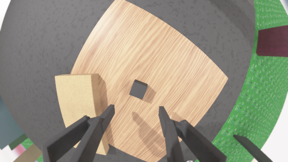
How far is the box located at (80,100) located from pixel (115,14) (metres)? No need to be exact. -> 0.16
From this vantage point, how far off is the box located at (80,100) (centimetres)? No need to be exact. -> 15
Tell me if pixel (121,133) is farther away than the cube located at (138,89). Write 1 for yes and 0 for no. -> 1
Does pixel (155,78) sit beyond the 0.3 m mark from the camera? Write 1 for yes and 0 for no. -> 0
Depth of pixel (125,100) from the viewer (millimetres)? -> 178
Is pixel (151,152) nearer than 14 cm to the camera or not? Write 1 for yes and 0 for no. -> 0
